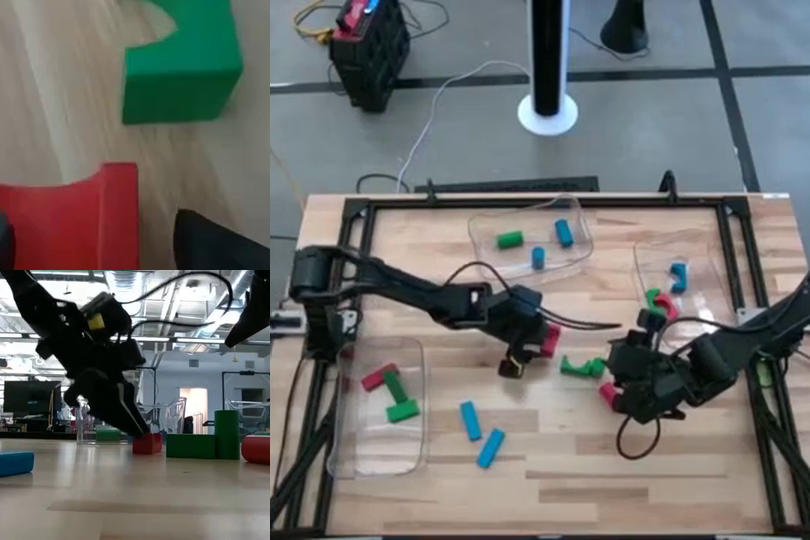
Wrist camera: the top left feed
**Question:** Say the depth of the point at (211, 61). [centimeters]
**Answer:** 11.6 cm

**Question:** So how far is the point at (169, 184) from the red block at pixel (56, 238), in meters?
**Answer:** 0.040 m

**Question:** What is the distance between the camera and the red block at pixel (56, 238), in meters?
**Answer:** 0.107 m

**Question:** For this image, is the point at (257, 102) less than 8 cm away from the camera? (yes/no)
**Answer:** no

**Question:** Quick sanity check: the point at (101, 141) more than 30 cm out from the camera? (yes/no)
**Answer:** no

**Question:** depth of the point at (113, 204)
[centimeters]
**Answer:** 9.9 cm

